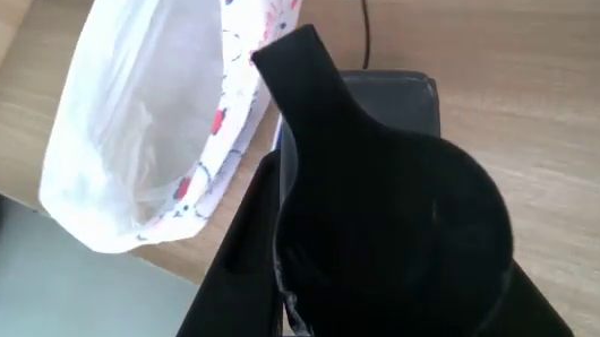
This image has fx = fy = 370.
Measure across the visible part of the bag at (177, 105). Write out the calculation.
Real span ~ 19.3 cm
Edges: (70, 70), (253, 131)
Apparent span = sqrt((253 - 70)**2 + (131 - 70)**2) = 193 px
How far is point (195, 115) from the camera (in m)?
0.46
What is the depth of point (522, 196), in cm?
31.4
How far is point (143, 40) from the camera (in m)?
0.42
